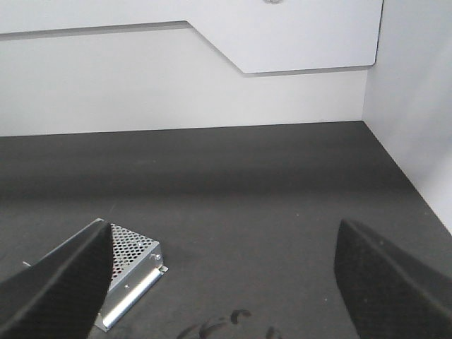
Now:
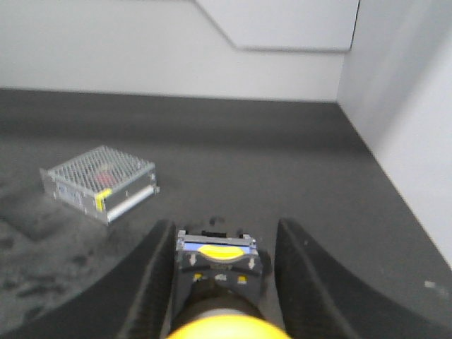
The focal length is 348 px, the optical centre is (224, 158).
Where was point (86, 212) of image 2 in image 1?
hidden
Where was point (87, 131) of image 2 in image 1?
[86, 187]
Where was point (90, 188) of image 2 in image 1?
hidden
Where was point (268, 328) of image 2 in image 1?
out of view
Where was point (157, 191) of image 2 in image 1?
[165, 271]
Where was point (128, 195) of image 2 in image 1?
[128, 288]
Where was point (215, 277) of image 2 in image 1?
out of view
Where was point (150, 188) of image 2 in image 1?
[156, 270]
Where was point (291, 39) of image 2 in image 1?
[305, 57]
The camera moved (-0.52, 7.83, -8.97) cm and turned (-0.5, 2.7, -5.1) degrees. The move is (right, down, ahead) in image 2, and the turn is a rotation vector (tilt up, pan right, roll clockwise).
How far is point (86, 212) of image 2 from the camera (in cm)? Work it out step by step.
Match in image 1: hidden, so can't triangulate
Estimated depth ≈ 45.9 cm
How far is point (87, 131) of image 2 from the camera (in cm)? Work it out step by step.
Match in image 1: (86, 187)
Lens distortion: small
Without the rotation = (86, 187) rotated by (0.5, -2.7, 5.1) degrees = (65, 171)
Disparity in y = 171 − 131 = 40 px
Pixels from centre = 171 − 158 = 13 px
Depth = (focal length × move down − pixels from centre × move ahead) / disparity = (348 × 7.83 − 13 × (-8.97)) / 40 = (2724.84 − (-116.61)) / 40 = 2841.45 / 40 = 71.0 cm
